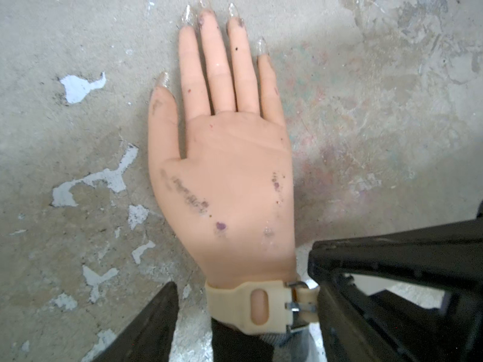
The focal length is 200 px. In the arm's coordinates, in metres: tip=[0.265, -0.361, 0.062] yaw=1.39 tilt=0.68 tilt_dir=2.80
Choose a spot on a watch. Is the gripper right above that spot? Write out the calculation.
Watch: pixel (244, 302)
Spot straight below the gripper: (249, 292)
Error right in the image ≈ -0.002 m
Error up in the image ≈ -0.003 m
Image right, in the arm's axes = (cos(yaw), sin(yaw)) = (cos(1.39), sin(1.39)) = (0.180, 0.984)
Image up, in the arm's axes = (-sin(yaw), cos(yaw)) = (-0.984, 0.180)
Move = error right * image right + error up * image up = -0.002 * (0.180, 0.984) + (-0.003) * (-0.984, 0.180) = (0.003, -0.003) m
New position = tip + move = (0.265, -0.361) + (0.003, -0.003) = (0.268, -0.364) m
Distance to move = sqrt(0.003^2 + (-0.003)^2) = 0.004 m
Lined up (within 0.02 m)? 0.004 < 0.02, so yes
